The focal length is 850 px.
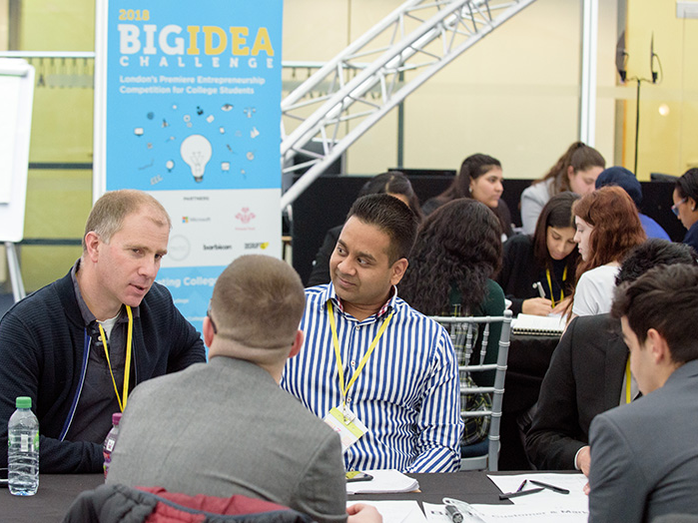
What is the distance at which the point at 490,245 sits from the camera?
3.17 metres

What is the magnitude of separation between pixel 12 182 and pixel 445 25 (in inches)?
150

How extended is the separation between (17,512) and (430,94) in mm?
7078

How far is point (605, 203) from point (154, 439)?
89.3 inches

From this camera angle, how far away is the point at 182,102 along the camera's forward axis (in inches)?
163

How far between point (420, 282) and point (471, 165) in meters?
2.34

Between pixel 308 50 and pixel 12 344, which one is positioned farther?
pixel 308 50

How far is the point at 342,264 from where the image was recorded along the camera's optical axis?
2.30 m

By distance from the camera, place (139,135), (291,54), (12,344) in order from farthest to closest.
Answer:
(291,54) → (139,135) → (12,344)

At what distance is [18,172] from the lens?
4.56 m

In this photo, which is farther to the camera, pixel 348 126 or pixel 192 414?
pixel 348 126

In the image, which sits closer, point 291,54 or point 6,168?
point 6,168

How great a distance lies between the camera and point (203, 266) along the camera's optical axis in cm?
428

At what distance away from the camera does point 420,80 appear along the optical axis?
6824mm

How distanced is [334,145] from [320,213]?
1.79ft

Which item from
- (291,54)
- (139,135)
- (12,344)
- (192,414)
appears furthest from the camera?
(291,54)

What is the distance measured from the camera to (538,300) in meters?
3.94

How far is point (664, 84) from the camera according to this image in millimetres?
8225

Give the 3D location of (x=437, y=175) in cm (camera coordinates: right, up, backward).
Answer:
(77, 75, -737)

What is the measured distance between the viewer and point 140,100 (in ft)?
13.4

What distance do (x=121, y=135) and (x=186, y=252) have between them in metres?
0.65

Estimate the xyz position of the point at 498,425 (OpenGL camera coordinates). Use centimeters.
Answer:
(50, -54, -281)

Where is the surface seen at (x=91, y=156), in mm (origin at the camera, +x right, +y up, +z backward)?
(-1522, 622, -5013)
